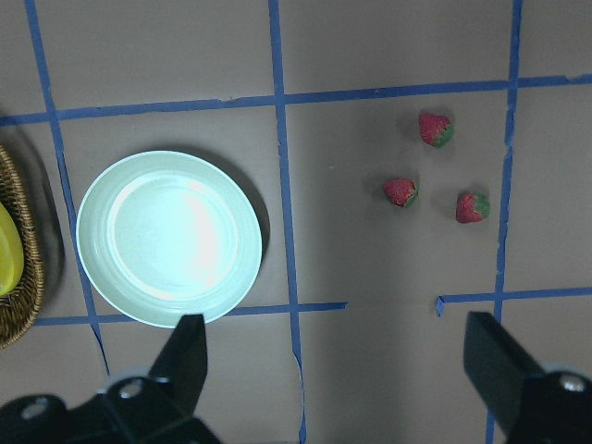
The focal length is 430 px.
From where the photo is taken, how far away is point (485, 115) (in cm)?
44.8

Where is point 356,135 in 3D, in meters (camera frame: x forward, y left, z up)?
(0.454, -0.056, 0.089)

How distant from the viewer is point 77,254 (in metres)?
0.488

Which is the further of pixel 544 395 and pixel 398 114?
pixel 398 114

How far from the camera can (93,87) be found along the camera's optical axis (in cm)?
44.0

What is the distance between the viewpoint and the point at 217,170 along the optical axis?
0.440 meters

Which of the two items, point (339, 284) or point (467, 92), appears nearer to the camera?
point (467, 92)

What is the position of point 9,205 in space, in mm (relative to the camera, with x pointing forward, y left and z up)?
(462, 315, 15)

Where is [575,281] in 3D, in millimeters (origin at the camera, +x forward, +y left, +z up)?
(499, -315, -71)

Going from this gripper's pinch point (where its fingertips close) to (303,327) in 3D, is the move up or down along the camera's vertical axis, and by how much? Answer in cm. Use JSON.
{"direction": "down", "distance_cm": 8.9}

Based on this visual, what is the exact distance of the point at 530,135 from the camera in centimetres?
45.4

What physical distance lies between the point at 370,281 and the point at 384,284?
1.7 cm

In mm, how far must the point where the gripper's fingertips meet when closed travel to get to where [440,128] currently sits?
318

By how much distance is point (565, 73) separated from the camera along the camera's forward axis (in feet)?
1.433

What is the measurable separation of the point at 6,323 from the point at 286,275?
0.323 metres

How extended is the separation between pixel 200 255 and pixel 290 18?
266 mm

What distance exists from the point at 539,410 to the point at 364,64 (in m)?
0.397

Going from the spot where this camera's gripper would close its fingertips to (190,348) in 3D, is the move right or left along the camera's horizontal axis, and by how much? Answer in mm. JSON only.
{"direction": "left", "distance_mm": 44}

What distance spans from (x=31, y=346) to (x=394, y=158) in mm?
482

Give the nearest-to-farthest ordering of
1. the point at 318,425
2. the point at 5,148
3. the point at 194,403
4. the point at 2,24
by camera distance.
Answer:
the point at 194,403 < the point at 2,24 < the point at 5,148 < the point at 318,425

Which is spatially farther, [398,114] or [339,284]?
[339,284]

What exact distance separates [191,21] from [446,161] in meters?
0.297

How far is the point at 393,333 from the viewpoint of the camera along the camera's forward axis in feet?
1.693

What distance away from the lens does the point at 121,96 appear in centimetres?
44.3

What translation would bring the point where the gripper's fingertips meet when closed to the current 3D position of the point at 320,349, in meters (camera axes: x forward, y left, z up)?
(0.362, -0.009, -0.117)

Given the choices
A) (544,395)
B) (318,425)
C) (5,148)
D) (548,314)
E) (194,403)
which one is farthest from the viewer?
(318,425)

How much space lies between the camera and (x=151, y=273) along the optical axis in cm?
48.7
